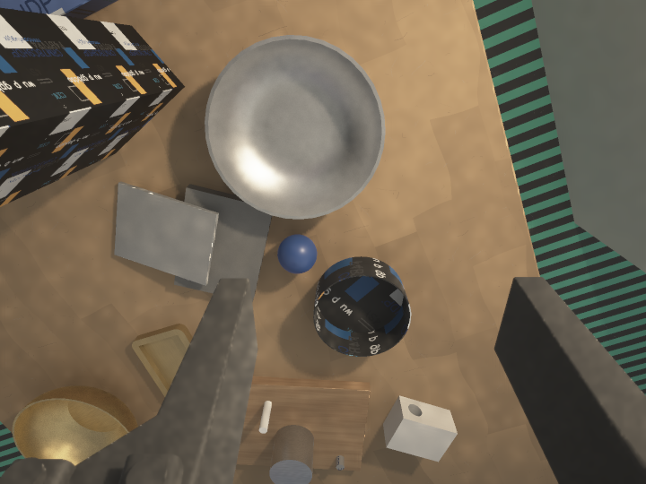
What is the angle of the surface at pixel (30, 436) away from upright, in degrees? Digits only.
20
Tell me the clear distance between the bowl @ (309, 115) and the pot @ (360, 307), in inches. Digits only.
3
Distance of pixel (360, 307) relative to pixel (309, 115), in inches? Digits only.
9
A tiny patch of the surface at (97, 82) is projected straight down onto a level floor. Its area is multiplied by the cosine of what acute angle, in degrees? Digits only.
90
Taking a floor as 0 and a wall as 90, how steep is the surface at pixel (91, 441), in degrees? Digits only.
38
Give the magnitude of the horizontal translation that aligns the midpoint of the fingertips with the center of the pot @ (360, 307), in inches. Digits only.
8
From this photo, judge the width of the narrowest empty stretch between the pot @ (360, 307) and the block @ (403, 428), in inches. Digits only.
4
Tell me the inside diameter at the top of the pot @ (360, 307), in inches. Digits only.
4
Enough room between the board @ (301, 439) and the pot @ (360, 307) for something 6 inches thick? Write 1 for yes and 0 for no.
0
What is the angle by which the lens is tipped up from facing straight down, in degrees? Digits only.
24
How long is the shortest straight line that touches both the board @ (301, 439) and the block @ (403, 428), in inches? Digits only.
1
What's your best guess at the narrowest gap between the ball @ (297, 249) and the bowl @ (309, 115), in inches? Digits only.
1
